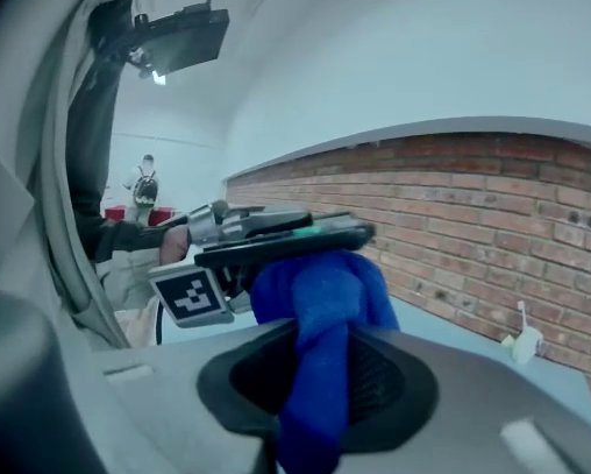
From the viewpoint of this photo, pixel 326,170 is 1043 mm away.
From pixel 324,87 to pixel 310,110 it is 161 mm.
The depth gap between pixel 324,87 and the farther pixel 220,131 is 2362 mm.
From the lens, pixel 410,280 is about 608 mm away.
From the viewpoint of this photo, pixel 211,151 is 3253 mm away.
The estimated depth of pixel 310,110 from the camera is 968 mm.
